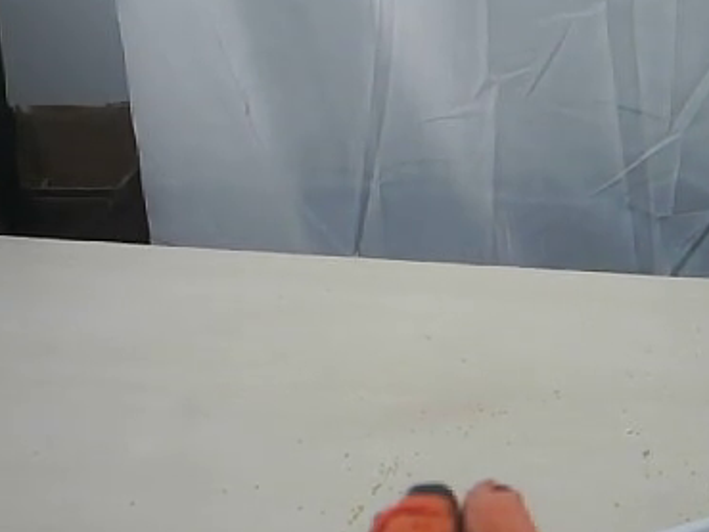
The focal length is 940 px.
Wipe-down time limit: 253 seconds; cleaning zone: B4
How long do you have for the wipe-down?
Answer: You have 253 seconds for the wipe-down.
How long would a straight line from the spot near x=39, y=171 to the spot at x=685, y=209 be?
Answer: ~70.8 centimeters
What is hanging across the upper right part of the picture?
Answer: It is a creased, greyish sheet that looks like plastic.
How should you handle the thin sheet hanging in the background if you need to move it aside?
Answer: Pinch it gently by an edge and draw it aside slowly so it doesn't tear or snag.
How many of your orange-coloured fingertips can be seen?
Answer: Two of your fingertips can be seen.
